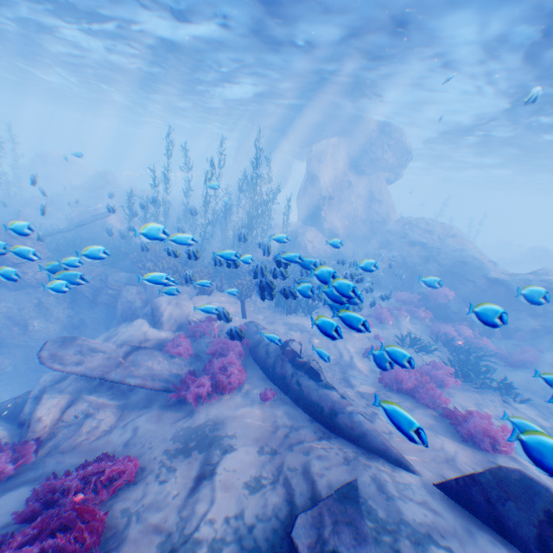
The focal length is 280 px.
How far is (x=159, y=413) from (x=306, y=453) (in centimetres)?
389

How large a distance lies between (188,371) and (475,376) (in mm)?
10885

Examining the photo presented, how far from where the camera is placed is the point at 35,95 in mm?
40688

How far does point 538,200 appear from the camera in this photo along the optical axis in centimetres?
5631

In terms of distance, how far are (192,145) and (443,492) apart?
265 ft

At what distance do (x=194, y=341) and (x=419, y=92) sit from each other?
19.0 m

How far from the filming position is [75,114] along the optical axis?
5331 cm

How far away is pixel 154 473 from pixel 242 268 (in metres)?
12.2

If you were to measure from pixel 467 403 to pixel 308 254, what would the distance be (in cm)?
1411

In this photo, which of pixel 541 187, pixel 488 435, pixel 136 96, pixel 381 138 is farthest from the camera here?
pixel 541 187

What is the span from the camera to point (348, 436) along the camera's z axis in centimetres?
594

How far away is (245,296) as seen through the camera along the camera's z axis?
14430 millimetres

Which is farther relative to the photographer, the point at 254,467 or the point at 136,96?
the point at 136,96

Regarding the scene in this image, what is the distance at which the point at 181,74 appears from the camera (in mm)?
20984

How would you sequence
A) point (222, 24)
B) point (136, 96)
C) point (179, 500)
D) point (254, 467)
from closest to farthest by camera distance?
point (179, 500)
point (254, 467)
point (222, 24)
point (136, 96)

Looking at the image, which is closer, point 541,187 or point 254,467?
point 254,467

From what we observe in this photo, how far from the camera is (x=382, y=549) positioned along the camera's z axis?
350 cm

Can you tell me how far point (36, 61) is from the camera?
24.3 meters

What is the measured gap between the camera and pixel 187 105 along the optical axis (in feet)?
99.6

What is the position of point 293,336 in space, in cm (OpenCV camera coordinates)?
(73, 259, 1195)

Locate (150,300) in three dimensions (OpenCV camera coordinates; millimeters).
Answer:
(-6096, 1152, 13406)

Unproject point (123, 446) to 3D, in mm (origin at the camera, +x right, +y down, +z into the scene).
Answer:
(-3319, 3675, 5984)

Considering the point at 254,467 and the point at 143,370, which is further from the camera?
the point at 143,370
